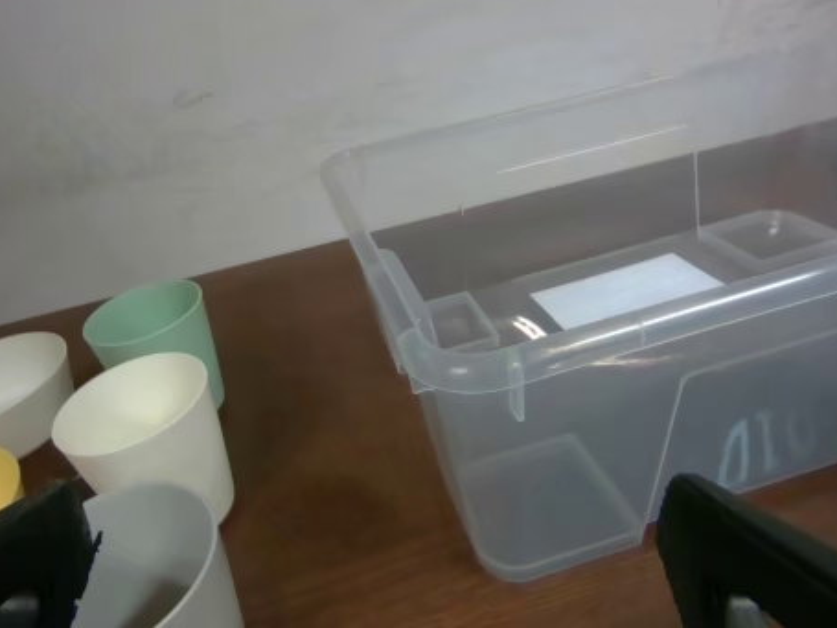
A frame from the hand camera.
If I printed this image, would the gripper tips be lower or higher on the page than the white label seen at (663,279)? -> In the image, the gripper tips appear lower than the white label seen at (663,279).
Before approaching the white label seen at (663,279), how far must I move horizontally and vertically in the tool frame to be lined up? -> You'd move 21.1 centimetres to the right and 11.2 centimetres down.
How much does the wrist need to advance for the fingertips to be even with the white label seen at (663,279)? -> Approx. 33.8 centimetres.
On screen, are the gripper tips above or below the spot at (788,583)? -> In the photo, the gripper tips are above the spot at (788,583).
